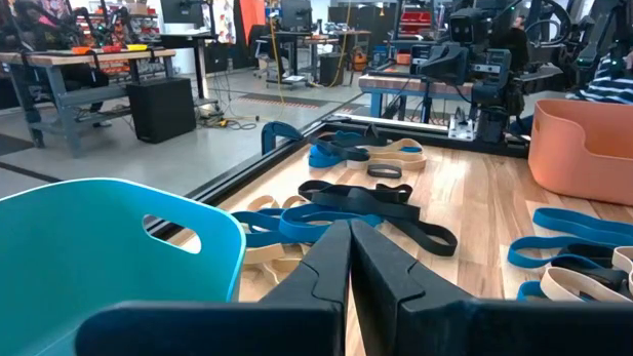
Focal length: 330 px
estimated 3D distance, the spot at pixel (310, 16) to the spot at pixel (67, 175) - 4111 mm.
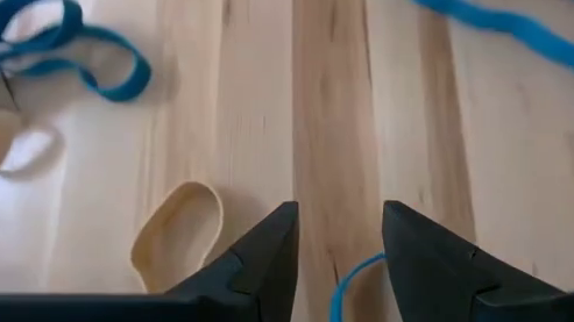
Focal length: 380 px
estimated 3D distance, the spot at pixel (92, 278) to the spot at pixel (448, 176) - 191 mm.
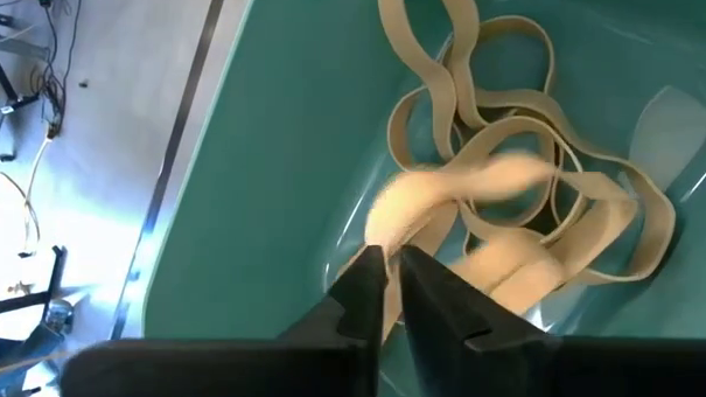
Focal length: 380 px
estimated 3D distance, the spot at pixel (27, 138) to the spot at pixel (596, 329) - 3262 mm.
